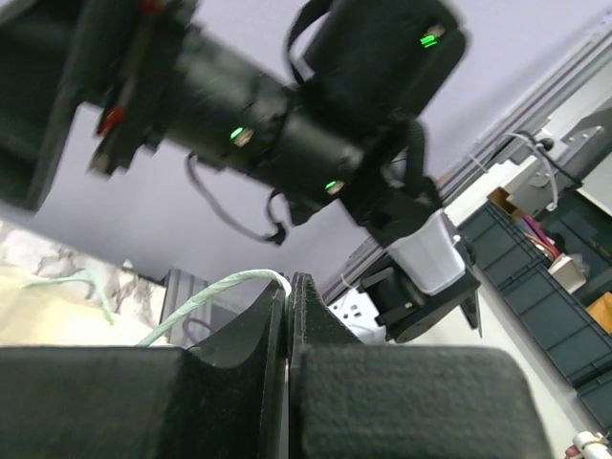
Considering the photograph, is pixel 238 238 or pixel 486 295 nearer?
pixel 238 238

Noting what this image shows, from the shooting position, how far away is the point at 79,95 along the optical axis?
0.12m

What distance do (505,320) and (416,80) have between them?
7.887ft

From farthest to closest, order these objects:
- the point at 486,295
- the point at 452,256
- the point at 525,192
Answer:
1. the point at 486,295
2. the point at 525,192
3. the point at 452,256

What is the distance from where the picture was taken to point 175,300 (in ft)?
2.19

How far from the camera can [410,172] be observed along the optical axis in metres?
0.23

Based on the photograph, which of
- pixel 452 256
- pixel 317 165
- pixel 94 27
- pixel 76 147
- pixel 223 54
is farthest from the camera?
pixel 76 147

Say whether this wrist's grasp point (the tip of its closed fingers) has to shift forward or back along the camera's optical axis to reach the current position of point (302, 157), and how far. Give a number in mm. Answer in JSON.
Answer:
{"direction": "forward", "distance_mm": 45}

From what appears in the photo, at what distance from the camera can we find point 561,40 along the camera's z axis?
1.830 feet

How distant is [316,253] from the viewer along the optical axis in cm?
75.2

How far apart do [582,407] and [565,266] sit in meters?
0.78

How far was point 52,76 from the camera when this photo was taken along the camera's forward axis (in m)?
0.12

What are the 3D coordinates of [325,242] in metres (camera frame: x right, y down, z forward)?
(0.031, 0.015, 0.738)

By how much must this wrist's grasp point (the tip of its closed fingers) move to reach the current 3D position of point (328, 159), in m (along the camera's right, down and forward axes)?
(0.017, -0.058, 0.049)

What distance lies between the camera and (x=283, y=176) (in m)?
0.20

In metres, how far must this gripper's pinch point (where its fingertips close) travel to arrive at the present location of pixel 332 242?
0.59

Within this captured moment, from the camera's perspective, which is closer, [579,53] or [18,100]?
[18,100]

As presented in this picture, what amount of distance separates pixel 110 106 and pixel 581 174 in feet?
1.78

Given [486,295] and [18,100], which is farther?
[486,295]

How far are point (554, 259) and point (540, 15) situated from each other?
210.0 cm

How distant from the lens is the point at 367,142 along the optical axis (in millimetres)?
210

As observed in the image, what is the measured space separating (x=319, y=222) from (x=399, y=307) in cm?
30.4

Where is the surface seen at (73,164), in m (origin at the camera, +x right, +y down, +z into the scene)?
(-0.356, -0.105, 0.559)

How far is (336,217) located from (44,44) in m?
0.60

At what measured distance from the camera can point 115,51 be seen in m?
0.13

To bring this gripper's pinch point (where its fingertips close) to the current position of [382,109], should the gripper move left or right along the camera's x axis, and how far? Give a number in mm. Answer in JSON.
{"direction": "right", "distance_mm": 44}

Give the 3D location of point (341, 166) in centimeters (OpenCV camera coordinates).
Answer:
(1.7, -3.6, 20.2)
